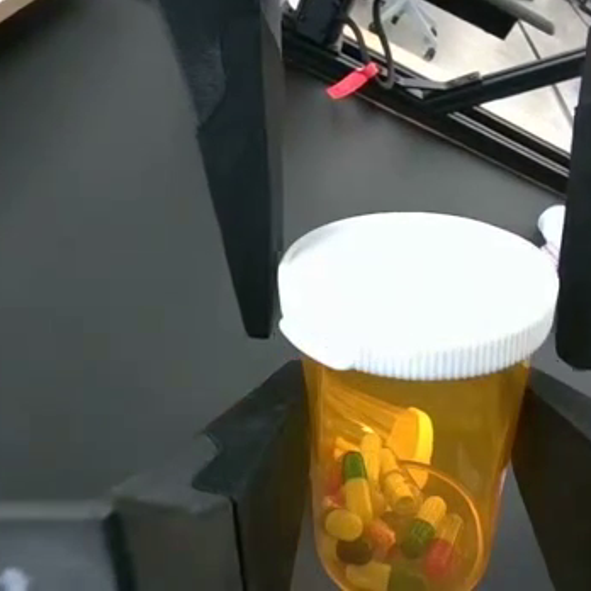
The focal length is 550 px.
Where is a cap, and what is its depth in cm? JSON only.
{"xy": [420, 291], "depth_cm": 8.4}
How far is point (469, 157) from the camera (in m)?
0.55
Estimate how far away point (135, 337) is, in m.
0.25
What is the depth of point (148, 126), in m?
0.35
